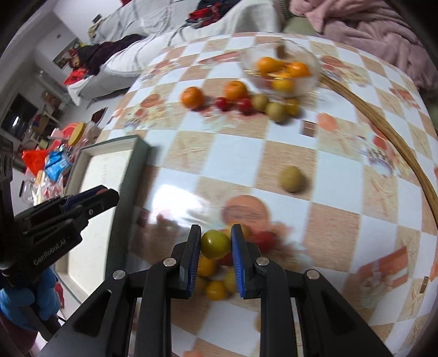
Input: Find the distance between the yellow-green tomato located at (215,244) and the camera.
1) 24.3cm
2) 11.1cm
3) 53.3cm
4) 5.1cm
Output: 2)
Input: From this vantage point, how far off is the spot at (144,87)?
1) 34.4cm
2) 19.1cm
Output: 1)
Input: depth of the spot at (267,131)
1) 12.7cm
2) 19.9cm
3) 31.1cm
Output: 2)
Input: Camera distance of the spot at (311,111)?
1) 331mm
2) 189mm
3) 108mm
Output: 2)
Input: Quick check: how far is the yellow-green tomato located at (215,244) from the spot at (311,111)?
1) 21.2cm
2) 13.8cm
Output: 1)
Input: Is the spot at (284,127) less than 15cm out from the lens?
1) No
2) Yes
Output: 1)
